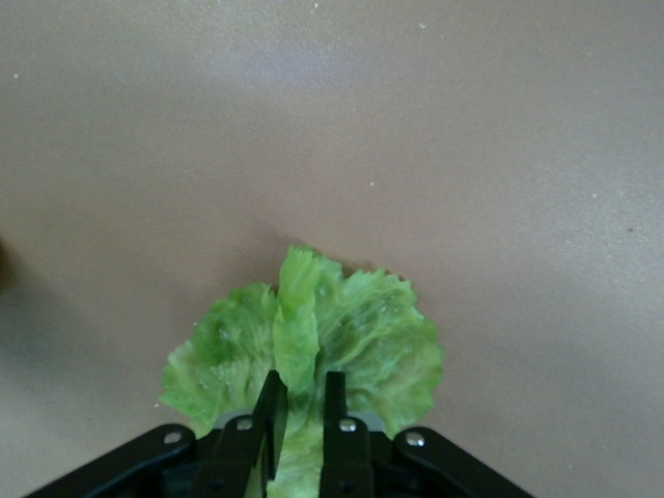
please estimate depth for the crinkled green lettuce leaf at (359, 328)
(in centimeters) 14
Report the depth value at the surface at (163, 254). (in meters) 0.16
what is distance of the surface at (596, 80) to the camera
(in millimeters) 128
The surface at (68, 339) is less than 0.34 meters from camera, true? yes
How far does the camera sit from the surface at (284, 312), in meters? 0.14
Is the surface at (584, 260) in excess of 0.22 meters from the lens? no
